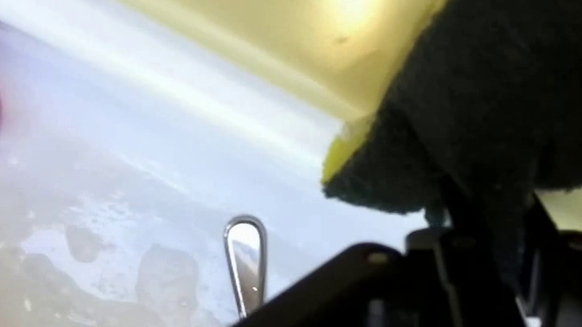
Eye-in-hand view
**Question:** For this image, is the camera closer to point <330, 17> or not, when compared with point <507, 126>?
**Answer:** No

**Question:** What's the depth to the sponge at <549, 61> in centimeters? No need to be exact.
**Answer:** 12 cm

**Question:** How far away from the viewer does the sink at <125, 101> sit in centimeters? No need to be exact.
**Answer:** 35 cm

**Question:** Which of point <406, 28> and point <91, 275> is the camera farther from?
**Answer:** Point <91, 275>

